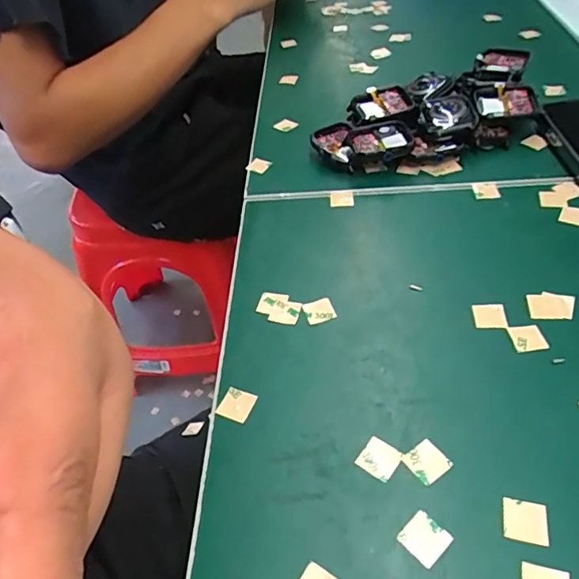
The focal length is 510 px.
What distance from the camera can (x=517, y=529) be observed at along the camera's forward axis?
7.56 inches

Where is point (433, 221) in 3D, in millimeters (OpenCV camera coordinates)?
(92, -43, 330)

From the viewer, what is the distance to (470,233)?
0.311 m

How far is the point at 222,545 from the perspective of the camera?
0.198 m

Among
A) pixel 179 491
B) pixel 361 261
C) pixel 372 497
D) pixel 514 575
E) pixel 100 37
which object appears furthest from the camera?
pixel 100 37

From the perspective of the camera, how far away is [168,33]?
1.953 feet

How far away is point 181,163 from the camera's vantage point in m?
0.740

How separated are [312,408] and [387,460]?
4.1 centimetres

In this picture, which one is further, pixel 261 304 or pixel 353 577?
pixel 261 304

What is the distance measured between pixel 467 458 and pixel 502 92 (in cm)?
28.7

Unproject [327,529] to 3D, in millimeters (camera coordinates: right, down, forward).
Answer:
(15, 93, 200)

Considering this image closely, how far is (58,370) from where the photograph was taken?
0.105 meters

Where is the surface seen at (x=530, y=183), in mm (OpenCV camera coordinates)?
(159, -70, 339)

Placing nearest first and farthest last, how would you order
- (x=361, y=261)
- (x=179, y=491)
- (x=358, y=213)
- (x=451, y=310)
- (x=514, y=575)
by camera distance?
(x=514, y=575) < (x=451, y=310) < (x=361, y=261) < (x=358, y=213) < (x=179, y=491)

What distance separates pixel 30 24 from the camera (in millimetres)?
471

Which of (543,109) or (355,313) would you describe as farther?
(543,109)

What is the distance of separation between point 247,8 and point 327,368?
0.506 m

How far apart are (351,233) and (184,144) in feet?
1.612

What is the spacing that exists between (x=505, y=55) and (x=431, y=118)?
0.104m

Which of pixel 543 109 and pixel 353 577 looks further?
pixel 543 109

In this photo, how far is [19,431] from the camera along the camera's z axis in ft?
0.315

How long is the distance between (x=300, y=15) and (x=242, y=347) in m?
0.508

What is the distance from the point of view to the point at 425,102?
38.6 cm
